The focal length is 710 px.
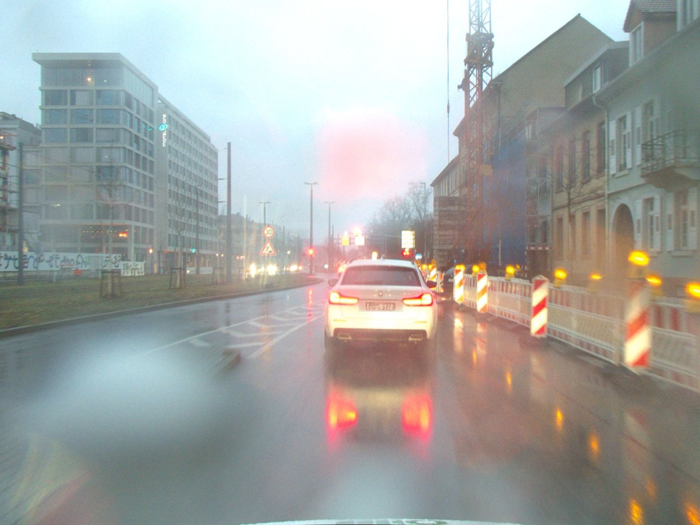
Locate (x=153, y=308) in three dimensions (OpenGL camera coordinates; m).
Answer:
(-5.43, -1.20, -19.56)

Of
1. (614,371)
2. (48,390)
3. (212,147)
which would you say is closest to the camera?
(48,390)

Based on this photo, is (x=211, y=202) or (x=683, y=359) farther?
(x=211, y=202)

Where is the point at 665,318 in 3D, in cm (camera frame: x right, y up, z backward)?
(360, -61, -804)

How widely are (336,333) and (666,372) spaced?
14.6 feet

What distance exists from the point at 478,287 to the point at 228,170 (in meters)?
17.3

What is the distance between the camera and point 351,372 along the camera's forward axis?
407 inches

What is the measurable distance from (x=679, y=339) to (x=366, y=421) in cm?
435

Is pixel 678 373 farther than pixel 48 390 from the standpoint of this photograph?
Yes

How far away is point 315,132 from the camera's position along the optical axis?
33.7 m

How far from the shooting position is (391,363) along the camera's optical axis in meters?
10.3

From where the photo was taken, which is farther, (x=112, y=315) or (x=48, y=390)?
(x=112, y=315)

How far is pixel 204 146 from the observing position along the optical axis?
33008mm

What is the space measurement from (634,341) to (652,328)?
0.26m

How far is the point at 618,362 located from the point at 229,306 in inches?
1044

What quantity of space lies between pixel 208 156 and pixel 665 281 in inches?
1091

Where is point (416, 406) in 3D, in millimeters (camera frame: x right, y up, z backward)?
(958, -1985, -10247)

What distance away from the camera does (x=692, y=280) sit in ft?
26.2

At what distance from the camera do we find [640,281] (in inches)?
321

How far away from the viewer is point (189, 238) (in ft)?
109

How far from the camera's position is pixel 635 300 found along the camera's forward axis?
28.4 ft

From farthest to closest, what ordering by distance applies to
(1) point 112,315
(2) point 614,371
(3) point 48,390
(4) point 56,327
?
(1) point 112,315 → (4) point 56,327 → (2) point 614,371 → (3) point 48,390

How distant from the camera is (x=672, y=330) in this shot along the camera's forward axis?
8029mm
